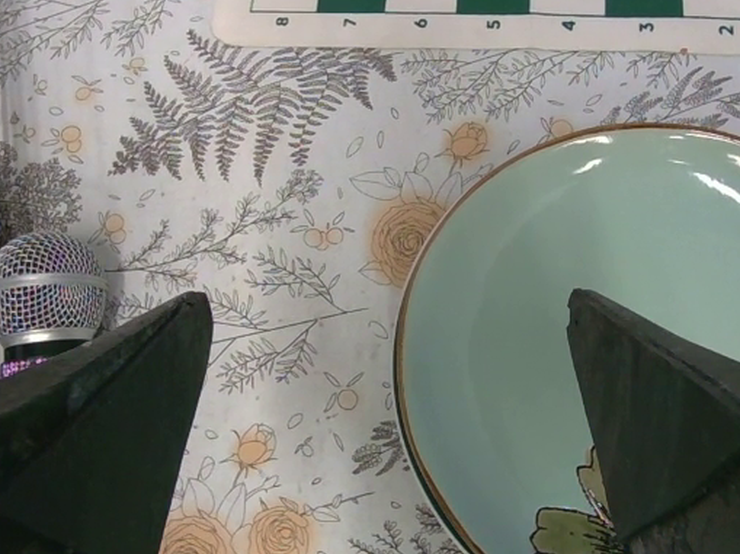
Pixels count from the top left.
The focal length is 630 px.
> Sideways adjustment for the pale green plate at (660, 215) in mm? Answer in a sentence.
That's 122 mm to the right.
> From the fingertips, how far forward (along the gripper axis) is the pale green plate in mm? Answer in a sentence.
I'd say 104 mm.
